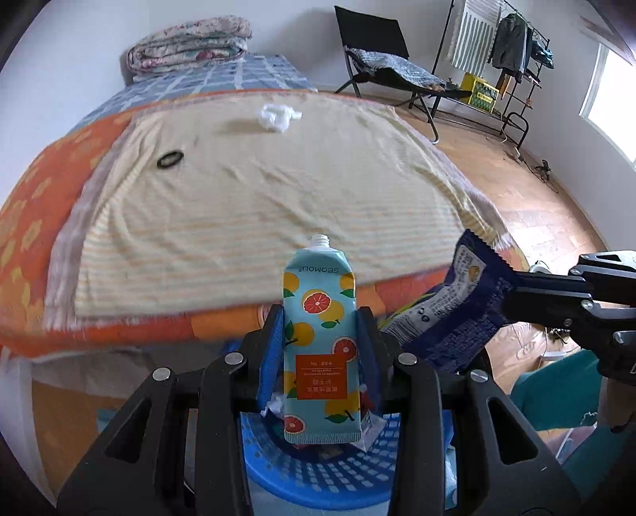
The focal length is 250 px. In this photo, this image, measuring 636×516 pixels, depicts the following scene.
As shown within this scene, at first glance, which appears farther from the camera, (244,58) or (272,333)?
(244,58)

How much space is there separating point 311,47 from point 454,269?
1974 mm

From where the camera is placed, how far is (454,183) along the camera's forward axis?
358mm

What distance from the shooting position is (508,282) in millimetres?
94

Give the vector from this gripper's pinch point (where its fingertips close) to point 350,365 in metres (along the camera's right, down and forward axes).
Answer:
(0.015, 0.019, -0.026)

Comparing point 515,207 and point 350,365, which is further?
point 515,207

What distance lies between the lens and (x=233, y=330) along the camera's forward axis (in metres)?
0.172

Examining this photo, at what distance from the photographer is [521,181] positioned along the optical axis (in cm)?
128.6

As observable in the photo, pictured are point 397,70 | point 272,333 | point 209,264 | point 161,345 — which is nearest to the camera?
point 272,333

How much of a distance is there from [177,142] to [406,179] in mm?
354

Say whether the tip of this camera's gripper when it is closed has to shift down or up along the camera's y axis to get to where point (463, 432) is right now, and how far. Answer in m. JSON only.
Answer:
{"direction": "down", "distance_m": 0.019}

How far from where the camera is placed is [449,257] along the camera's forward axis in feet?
0.832

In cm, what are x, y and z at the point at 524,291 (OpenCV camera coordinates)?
(10.2, 2.0, 8.9)

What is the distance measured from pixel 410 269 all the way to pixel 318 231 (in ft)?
0.322

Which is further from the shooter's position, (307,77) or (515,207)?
(307,77)

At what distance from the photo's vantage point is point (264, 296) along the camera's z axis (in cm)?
19.0

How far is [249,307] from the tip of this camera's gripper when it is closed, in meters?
0.077

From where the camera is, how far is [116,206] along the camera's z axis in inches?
8.19

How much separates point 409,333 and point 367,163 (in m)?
0.269

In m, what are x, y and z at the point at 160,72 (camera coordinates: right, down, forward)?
(-0.889, -0.999, 0.878)

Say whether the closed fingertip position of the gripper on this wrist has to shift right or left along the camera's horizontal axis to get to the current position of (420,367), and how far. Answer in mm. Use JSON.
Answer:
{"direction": "right", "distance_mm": 35}

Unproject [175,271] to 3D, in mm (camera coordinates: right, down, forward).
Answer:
(-124, 18, 187)

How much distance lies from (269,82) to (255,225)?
723 millimetres

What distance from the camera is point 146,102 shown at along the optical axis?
561 mm

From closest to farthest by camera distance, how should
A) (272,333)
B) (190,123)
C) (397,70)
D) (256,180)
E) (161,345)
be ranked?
(272,333) → (161,345) → (256,180) → (190,123) → (397,70)

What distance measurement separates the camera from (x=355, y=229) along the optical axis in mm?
249
